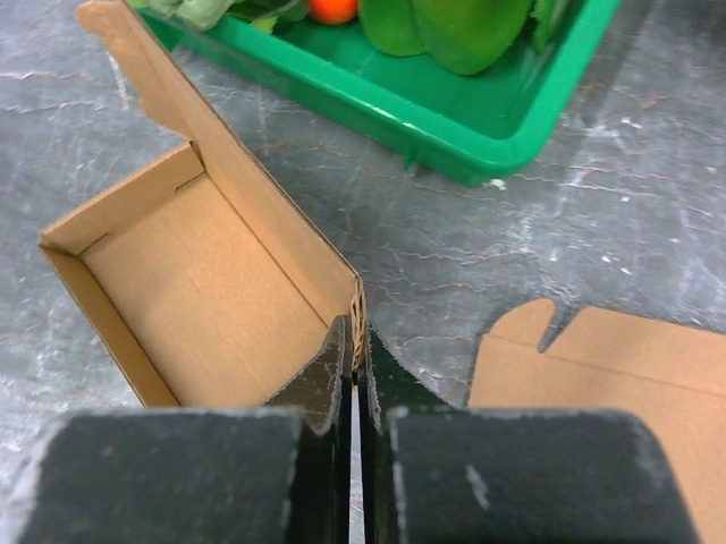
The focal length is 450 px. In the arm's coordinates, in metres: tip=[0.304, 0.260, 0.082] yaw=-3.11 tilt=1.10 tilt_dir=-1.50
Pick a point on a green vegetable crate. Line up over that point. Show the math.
Green vegetable crate: at (352, 91)
Where the gripper would land: (366, 340)
Error right in the picture ≈ 0.000 m
Error up in the picture ≈ 0.092 m
Picture right, in the arm's axes = (cos(yaw), sin(yaw)) = (cos(-3.11), sin(-3.11)) = (-1.000, -0.032)
Picture up, in the arm's axes = (-sin(yaw), cos(yaw)) = (0.032, -1.000)
Move = error right * picture right + error up * picture up = 0.000 * (-1.000, -0.032) + 0.092 * (0.032, -1.000) = (0.003, -0.092) m
New position = tip + move = (0.304, 0.260) + (0.003, -0.092) = (0.307, 0.168) m
Length of the move = sqrt(0.003^2 + (-0.092)^2) = 0.092 m
Lined up before moving (within 0.02 m)? 0.092 >= 0.02, so no
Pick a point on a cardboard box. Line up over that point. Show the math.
Cardboard box: at (659, 371)
Where the gripper would land: (366, 340)
Error right in the picture ≈ 0.135 m
Error up in the picture ≈ -0.016 m
Picture right, in the arm's axes = (cos(yaw), sin(yaw)) = (cos(-3.11), sin(-3.11)) = (-1.000, -0.032)
Picture up, in the arm's axes = (-sin(yaw), cos(yaw)) = (0.032, -1.000)
Move = error right * picture right + error up * picture up = 0.135 * (-1.000, -0.032) + (-0.016) * (0.032, -1.000) = (-0.136, 0.012) m
New position = tip + move = (0.304, 0.260) + (-0.136, 0.012) = (0.168, 0.272) m
Length of the move = sqrt((-0.136)^2 + 0.012^2) = 0.137 m
Lined up before moving (within 0.02 m)? 0.137 >= 0.02, so no
